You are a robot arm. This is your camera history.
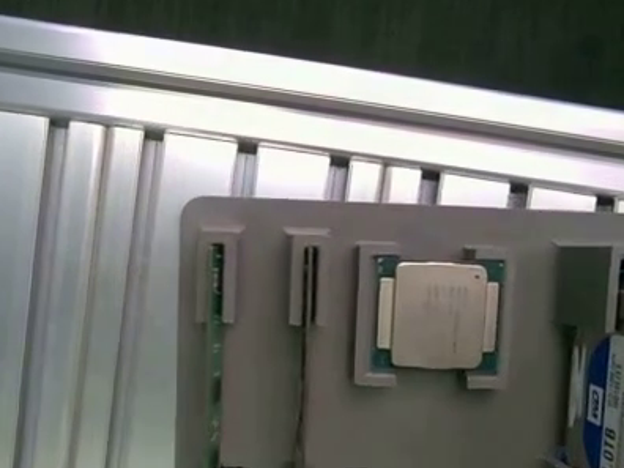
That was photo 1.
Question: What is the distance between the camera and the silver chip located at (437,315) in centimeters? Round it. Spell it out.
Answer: twenty-five centimetres

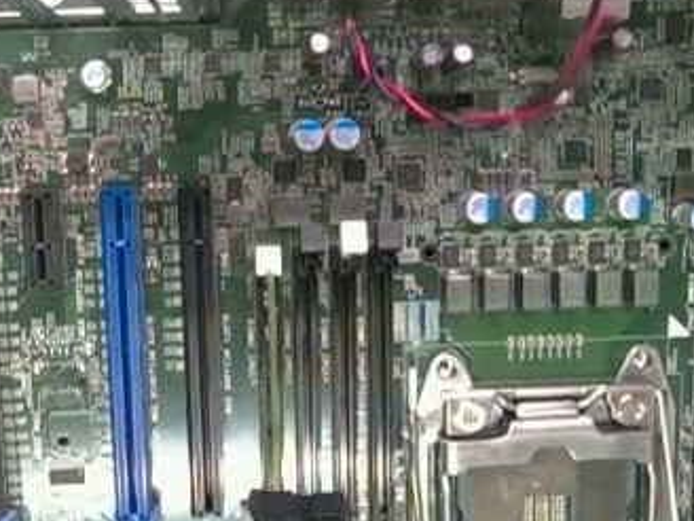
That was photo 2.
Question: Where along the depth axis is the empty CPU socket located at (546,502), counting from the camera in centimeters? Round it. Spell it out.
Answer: twenty-four centimetres

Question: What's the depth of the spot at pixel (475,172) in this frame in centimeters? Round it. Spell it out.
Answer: twenty-three centimetres

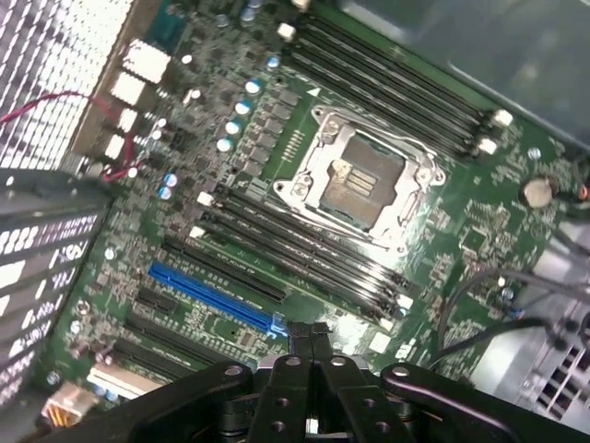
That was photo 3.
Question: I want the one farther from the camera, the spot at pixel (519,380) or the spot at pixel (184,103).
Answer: the spot at pixel (519,380)

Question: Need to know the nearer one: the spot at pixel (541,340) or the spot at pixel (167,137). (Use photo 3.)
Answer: the spot at pixel (167,137)

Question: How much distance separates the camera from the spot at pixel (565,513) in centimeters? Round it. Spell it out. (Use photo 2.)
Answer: twenty-four centimetres

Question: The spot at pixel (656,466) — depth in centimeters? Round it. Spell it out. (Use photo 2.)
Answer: twenty-five centimetres

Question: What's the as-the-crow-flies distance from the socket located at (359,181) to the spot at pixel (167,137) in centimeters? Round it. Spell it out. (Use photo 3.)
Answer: thirteen centimetres

